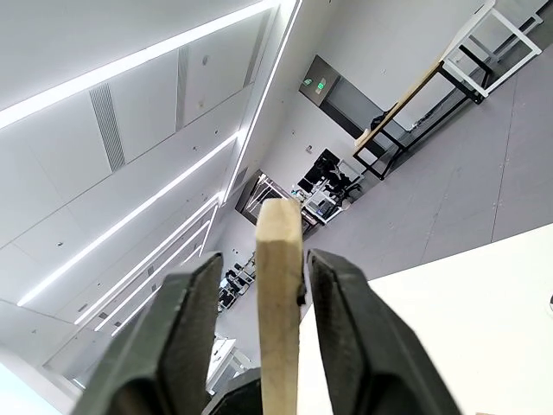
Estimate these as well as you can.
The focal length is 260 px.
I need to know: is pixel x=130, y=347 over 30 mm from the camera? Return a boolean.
true

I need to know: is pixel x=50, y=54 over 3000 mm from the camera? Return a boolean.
false

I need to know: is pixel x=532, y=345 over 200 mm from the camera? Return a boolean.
true

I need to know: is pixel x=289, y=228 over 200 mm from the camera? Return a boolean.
false

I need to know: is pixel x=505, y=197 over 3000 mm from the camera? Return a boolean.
false

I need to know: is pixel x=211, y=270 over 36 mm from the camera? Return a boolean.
true

